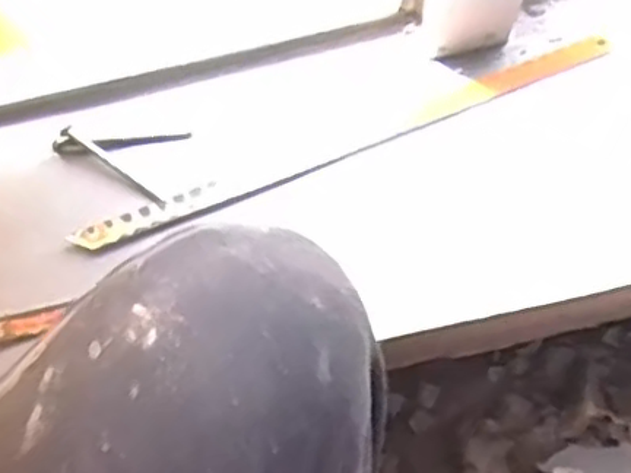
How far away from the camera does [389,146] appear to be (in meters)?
0.416

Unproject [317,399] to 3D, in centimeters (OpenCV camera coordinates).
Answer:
(0.1, 5.3, 26.9)

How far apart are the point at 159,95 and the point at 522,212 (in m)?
0.194

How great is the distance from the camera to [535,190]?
1.343 feet

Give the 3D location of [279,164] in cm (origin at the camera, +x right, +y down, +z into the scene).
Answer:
(-1.8, -3.6, 41.2)

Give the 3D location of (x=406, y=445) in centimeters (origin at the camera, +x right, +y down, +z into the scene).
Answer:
(6.9, 15.9, 62.4)

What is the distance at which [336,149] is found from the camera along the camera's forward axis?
16.24 inches

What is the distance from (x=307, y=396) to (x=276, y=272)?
4.3 cm

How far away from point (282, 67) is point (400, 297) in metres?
0.132

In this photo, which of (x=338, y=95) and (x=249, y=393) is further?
(x=338, y=95)

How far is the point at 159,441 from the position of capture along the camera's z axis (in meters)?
0.256

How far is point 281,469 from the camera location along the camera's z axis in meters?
0.268

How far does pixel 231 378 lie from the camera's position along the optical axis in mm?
262

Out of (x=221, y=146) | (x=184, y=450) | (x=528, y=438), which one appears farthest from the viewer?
(x=528, y=438)

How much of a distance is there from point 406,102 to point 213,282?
0.607 feet

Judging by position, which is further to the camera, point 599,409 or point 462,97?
point 599,409

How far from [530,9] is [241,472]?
295 mm

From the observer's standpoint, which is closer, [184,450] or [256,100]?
[184,450]

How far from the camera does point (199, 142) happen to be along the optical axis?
1.387ft

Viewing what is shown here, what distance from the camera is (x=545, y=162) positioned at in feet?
1.353

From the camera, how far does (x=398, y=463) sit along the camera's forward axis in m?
0.624

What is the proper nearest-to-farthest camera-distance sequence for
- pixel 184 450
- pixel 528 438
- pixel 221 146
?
1. pixel 184 450
2. pixel 221 146
3. pixel 528 438

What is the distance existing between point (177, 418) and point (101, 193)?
20.0 centimetres
